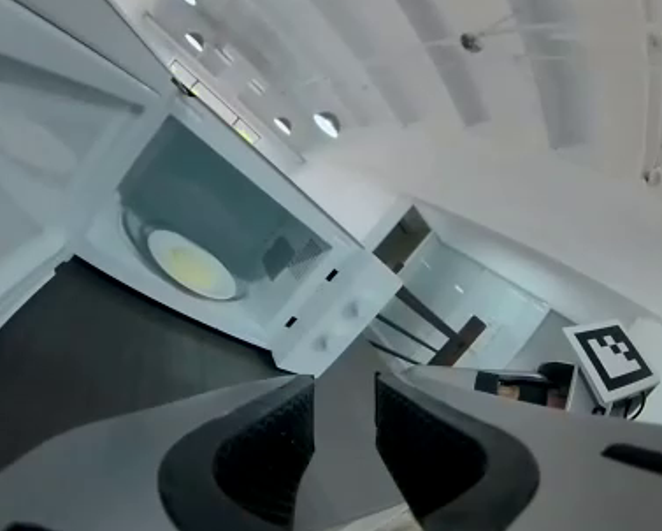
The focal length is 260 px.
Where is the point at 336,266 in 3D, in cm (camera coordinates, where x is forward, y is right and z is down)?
(42.7, 0.8, 0.2)

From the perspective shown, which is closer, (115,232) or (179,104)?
(179,104)

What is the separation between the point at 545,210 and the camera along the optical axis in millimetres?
2387

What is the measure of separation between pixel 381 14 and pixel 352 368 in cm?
415.8

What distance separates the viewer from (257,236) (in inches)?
23.15

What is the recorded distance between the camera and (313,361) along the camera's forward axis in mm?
460

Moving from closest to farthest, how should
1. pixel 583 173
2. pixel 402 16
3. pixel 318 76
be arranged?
pixel 583 173
pixel 402 16
pixel 318 76

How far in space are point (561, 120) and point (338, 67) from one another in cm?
387.9

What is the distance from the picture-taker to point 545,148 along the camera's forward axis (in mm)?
2543

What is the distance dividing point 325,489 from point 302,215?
1.181 feet

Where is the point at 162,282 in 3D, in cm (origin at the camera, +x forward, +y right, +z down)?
(33.2, -22.7, 2.5)

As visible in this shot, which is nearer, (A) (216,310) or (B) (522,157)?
(A) (216,310)

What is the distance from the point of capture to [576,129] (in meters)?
2.01

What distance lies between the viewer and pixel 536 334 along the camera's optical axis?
340.7 centimetres

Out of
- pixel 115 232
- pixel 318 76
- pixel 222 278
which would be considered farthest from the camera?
pixel 318 76

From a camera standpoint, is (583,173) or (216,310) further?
(583,173)

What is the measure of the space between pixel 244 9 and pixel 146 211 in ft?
20.60

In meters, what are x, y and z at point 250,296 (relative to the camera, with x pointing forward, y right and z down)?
(0.484, -0.148, 0.057)

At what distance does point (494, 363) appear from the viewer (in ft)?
12.10

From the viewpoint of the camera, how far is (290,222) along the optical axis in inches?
21.96

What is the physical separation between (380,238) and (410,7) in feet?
11.33

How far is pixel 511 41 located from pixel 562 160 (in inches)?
58.67

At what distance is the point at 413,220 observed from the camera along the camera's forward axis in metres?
5.34
